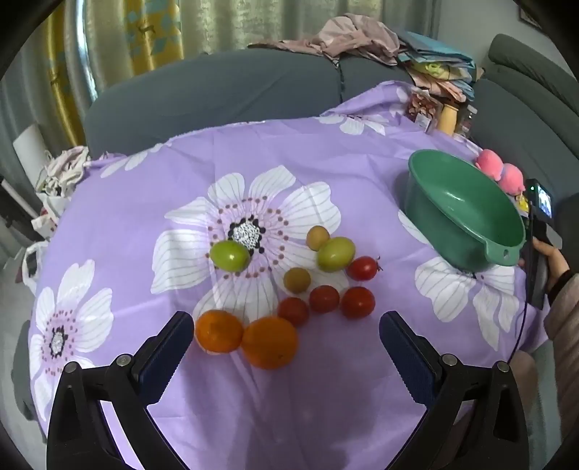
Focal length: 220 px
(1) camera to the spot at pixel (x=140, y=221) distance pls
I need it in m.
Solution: approximately 0.276 m
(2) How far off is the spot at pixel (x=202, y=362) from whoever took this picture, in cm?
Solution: approximately 16.2 cm
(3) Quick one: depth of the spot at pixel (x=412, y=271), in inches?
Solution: approximately 8.1 in
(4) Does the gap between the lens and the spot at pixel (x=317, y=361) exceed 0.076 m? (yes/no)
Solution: yes
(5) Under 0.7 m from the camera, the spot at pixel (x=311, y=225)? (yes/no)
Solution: yes
